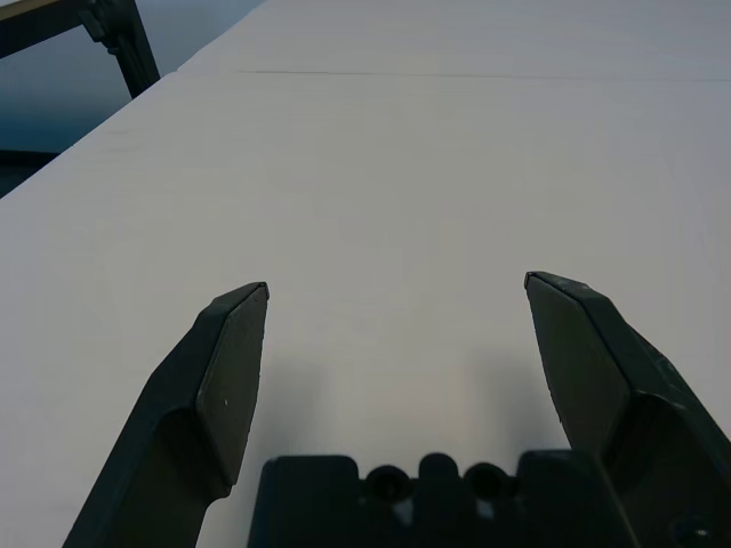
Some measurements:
The camera depth at the surface at 199,296 is 19 centimetres.
The additional distance from the camera to the surface at 247,386, beyond the surface at 205,375, is 2 centimetres.
Seen from the camera, the surface at 675,419 lies at a depth of 7 centimetres.
Measured from the camera, the surface at 242,359 is 10 centimetres away.
As far as I can tell, the surface at 379,513 is 6 centimetres from the camera.
The surface at 179,435 has a depth from the camera of 8 centimetres.
The surface at 205,375 lies at a distance from the surface at 379,513 of about 4 centimetres.
